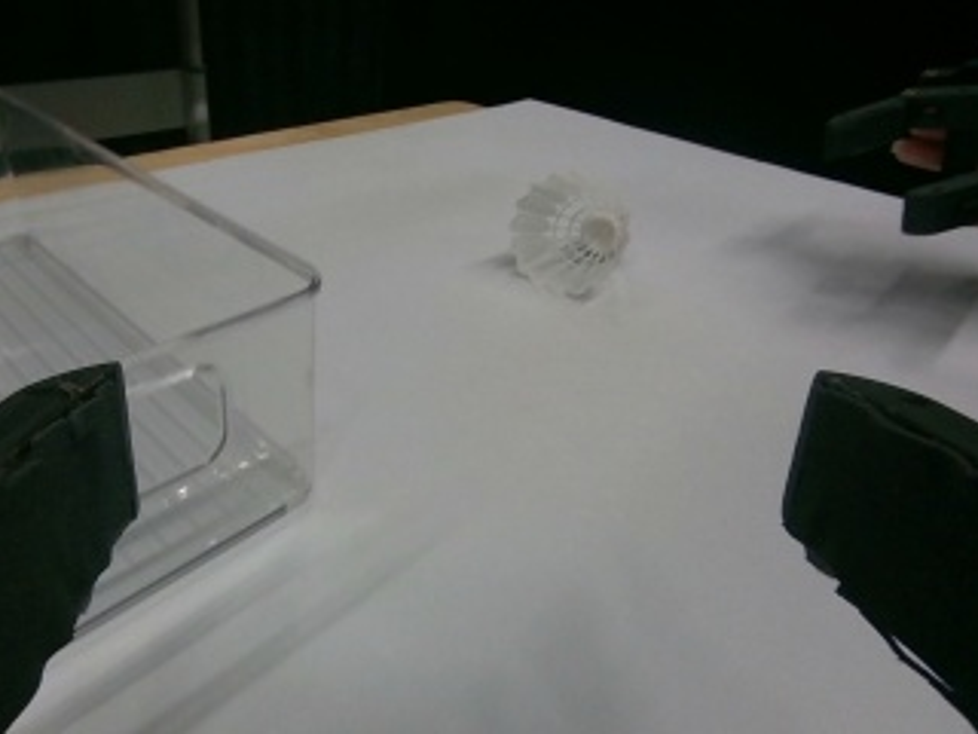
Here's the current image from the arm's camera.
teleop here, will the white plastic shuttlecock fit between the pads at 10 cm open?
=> Yes.
